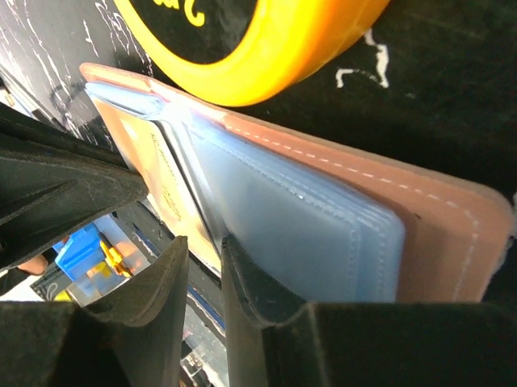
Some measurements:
Distance from the fingertips to the yellow tape measure: 108 mm.
